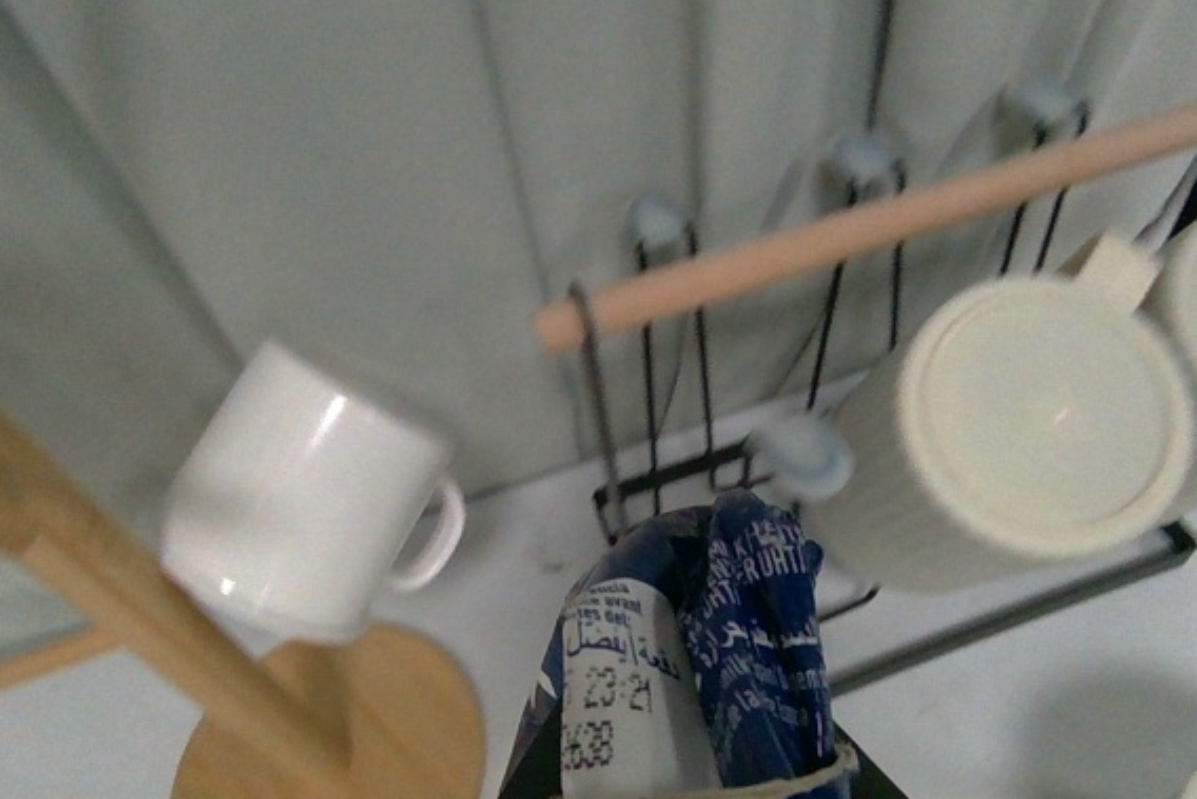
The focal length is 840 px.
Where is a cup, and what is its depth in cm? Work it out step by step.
Location: (302, 490)
Endpoints: (251, 624), (381, 400)
Size in pixels = √((381 - 251)² + (624 - 400)²) = 259 px
Real size ≈ 7.1 cm
Distance from the camera = focal length · real size / size in pixels = 840 · 7.1 / 259 = 23.0 cm
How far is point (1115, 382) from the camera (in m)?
0.212
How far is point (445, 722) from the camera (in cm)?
33.8
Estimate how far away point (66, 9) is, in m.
0.182
